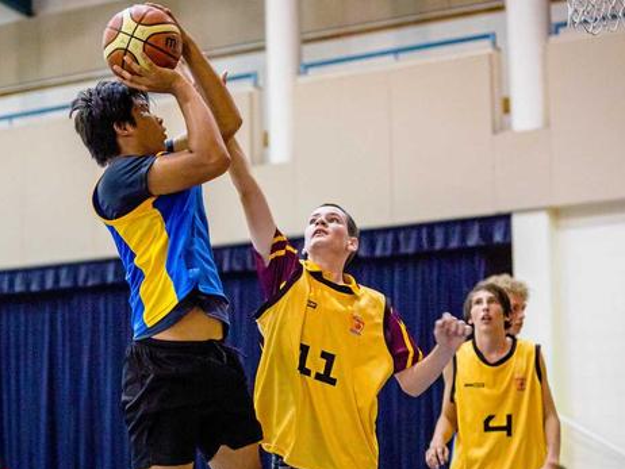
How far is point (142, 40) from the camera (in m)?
4.148
